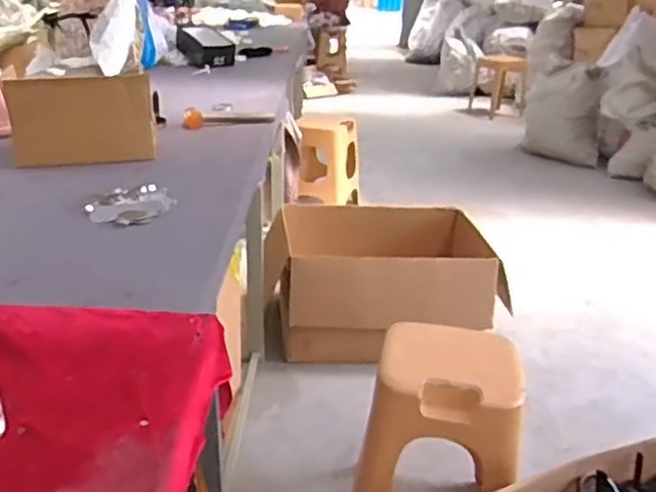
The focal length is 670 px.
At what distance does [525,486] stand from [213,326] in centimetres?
68.1

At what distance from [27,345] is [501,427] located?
0.914 meters

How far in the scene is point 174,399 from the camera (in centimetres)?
80.9

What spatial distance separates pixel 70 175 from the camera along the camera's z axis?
5.780 feet

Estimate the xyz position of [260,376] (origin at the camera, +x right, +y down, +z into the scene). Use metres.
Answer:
(-0.206, 0.398, 2.020)

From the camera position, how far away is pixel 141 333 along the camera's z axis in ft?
2.967

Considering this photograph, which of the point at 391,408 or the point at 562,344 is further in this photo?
the point at 562,344

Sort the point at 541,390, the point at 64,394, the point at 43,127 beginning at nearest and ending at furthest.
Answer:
the point at 64,394, the point at 43,127, the point at 541,390

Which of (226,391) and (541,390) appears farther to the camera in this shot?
(541,390)

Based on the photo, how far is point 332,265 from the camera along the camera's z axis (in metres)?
2.134

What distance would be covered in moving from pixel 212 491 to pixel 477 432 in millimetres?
550

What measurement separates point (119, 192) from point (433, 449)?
3.726 ft

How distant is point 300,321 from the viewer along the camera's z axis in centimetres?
219.5

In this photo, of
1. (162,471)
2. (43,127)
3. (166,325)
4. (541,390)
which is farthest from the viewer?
(541,390)

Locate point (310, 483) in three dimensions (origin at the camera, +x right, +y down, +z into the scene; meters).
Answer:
(-0.046, 0.606, 1.702)

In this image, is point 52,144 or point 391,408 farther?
point 52,144

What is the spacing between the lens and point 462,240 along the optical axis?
8.157 feet

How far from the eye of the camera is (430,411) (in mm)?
1367

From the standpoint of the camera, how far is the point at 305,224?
2.660 metres

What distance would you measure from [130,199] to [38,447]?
2.815 ft

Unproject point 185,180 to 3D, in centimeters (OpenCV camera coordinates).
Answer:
(-36.8, -16.9, 171.4)

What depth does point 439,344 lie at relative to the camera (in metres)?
1.404

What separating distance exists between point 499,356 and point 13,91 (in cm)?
133.7
